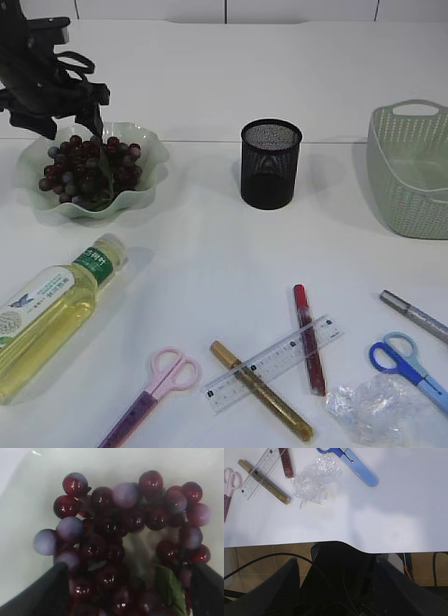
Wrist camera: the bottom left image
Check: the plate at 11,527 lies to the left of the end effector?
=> Yes.
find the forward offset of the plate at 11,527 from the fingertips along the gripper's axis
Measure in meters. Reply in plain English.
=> Only counting the approach direction, the plate at 11,527 is forward of the fingertip plane by 0.092 meters.
